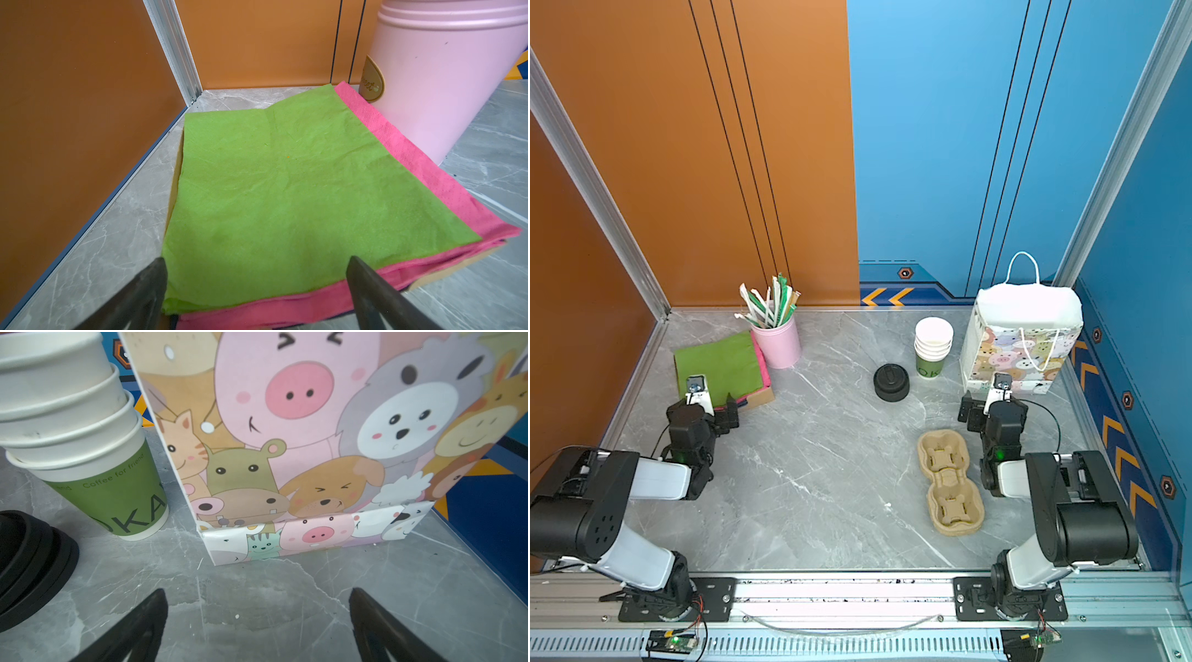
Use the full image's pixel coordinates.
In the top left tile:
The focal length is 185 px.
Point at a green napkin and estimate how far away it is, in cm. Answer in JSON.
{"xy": [285, 186], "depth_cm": 16.6}
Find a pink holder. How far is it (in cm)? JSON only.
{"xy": [442, 71], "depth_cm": 14.2}
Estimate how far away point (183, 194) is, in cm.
17.1
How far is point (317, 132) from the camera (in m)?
0.201
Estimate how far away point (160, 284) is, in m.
0.089
